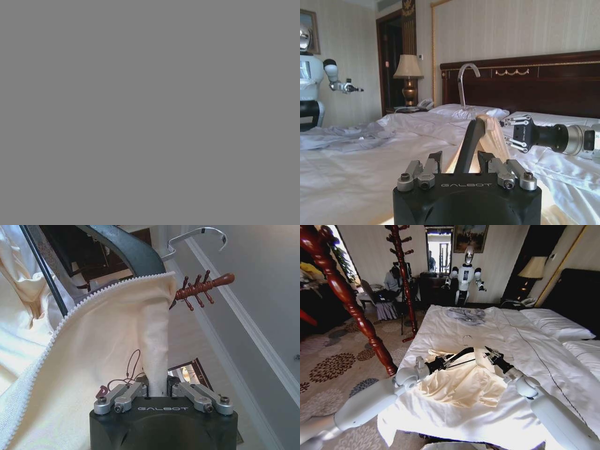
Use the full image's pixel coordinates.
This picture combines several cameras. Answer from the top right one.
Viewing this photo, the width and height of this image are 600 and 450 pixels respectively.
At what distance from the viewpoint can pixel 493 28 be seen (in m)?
1.969

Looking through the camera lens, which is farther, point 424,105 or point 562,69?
point 424,105

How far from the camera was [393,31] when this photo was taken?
3548mm

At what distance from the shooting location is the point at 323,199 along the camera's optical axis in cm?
54.4

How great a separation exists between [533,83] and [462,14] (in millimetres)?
1204

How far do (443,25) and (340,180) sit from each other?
2.260m

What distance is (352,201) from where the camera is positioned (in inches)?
21.45

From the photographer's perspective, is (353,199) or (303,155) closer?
(353,199)

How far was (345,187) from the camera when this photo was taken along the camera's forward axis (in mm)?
615

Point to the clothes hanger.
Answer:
(467,143)

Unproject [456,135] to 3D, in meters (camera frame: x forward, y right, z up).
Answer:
(1.106, 0.032, -0.123)

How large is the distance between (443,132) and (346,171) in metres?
0.586

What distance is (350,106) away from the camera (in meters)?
3.317

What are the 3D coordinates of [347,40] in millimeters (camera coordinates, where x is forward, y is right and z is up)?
(3137, -1779, 1269)

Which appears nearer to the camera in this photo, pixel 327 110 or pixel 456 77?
pixel 456 77

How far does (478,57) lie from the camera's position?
2.129 m

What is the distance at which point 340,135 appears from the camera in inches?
44.84

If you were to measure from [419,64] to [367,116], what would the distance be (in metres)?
1.566
